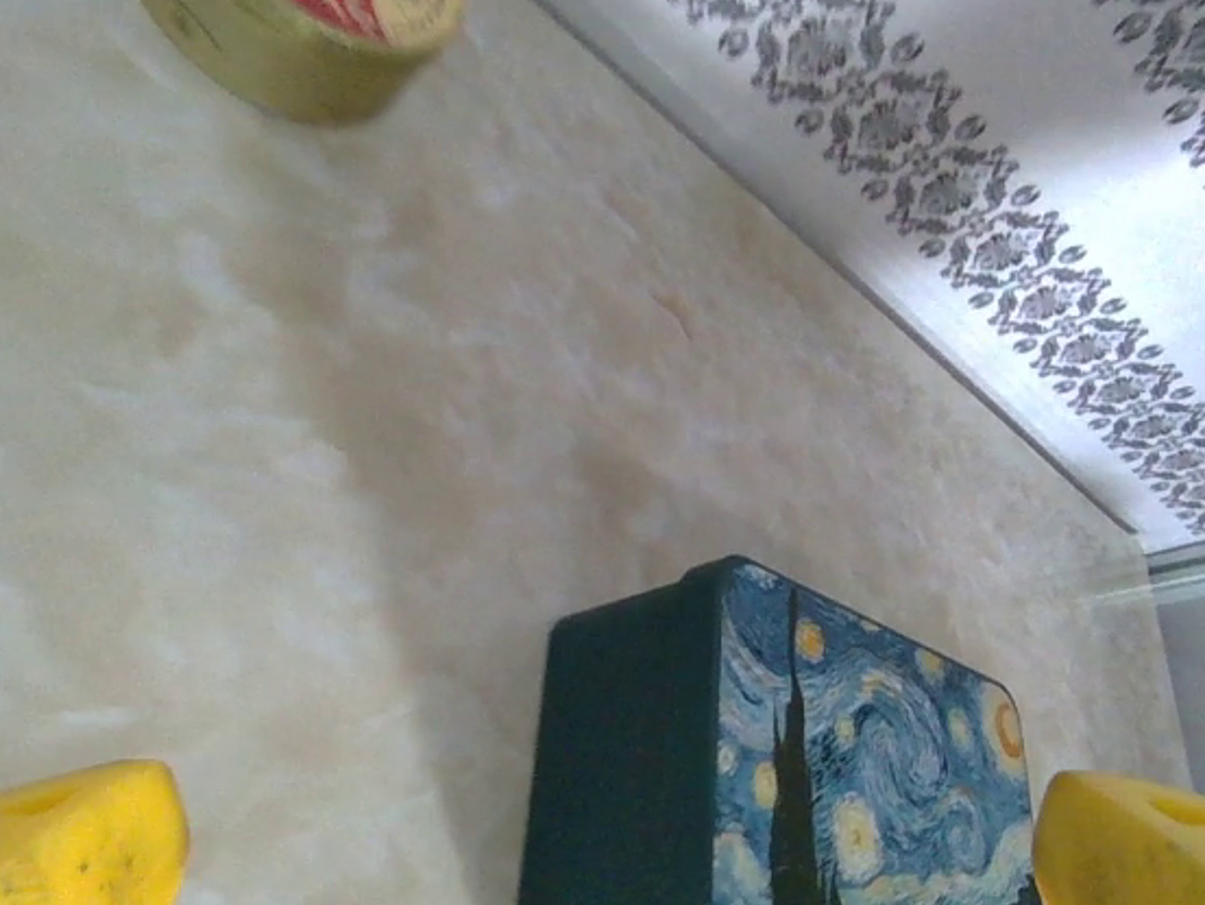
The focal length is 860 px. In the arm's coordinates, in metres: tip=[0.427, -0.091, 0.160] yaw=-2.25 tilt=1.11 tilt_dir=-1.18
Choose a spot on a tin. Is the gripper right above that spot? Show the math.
Tin: pixel (835, 842)
Spot straight below the gripper: (154, 857)
Offset right in the image ≈ 0.147 m
Offset up in the image ≈ 0.007 m
Image right, in the arm's axes = (cos(yaw), sin(yaw)) = (cos(-2.25), sin(-2.25)) = (-0.628, -0.778)
Image up, in the arm's axes = (-sin(yaw), cos(yaw)) = (0.778, -0.628)
Move = offset right × image right + offset up × image up = 0.147 × (-0.628, -0.778) + 0.007 × (0.778, -0.628) = (-0.087, -0.119) m
Goal = tip + move = (0.427, -0.091) + (-0.087, -0.119) = (0.340, -0.210) m
Length of the move = √((-0.087)² + (-0.119)²) = 0.147 m
Lined up (within 0.02 m)? 0.147 ≥ 0.02, so no
